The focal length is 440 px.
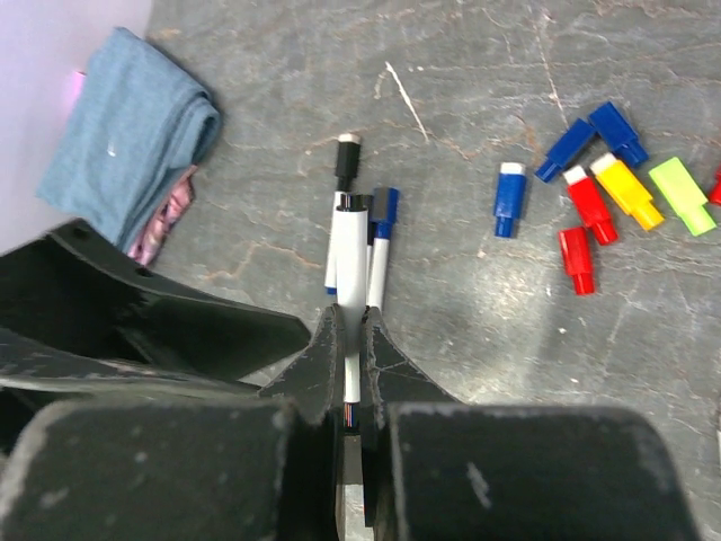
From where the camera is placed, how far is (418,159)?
0.282 metres

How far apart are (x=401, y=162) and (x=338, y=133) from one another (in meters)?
0.061

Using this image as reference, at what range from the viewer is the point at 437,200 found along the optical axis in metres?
0.273

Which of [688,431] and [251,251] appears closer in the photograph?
[688,431]

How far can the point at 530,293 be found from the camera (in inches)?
9.44

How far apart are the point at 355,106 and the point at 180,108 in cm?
17.8

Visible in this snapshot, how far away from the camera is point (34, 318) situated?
0.169 m

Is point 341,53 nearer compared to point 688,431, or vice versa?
point 688,431

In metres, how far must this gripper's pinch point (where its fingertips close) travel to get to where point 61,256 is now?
0.130

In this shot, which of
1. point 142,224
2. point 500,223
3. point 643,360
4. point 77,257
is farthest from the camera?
point 142,224

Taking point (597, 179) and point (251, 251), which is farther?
point (251, 251)

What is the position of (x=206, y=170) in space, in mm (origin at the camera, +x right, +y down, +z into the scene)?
(-144, -95, 411)

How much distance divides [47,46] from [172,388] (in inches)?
21.39

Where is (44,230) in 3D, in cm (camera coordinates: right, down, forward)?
(-40.9, -5.3, 56.3)

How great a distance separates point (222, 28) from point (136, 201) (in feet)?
0.594

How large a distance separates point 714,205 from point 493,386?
0.448 ft

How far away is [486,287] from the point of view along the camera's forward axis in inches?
9.99

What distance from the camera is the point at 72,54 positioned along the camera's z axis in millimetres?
511

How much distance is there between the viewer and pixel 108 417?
34 millimetres

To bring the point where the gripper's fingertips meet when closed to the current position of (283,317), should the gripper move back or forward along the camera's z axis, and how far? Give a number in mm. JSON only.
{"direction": "forward", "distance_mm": 32}

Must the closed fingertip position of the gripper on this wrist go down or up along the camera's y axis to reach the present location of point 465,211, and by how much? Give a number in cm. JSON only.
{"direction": "up", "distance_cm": 5.3}

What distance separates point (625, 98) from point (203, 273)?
1.140ft

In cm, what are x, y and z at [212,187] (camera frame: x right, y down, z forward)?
(-13.7, -7.8, 40.5)

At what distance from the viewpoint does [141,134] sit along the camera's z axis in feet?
1.358

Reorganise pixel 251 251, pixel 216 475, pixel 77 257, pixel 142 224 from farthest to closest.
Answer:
pixel 142 224 > pixel 251 251 > pixel 77 257 > pixel 216 475

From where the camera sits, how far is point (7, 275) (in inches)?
6.60

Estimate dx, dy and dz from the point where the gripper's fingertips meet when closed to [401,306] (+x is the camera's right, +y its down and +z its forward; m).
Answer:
(0.029, 0.005, 0.136)
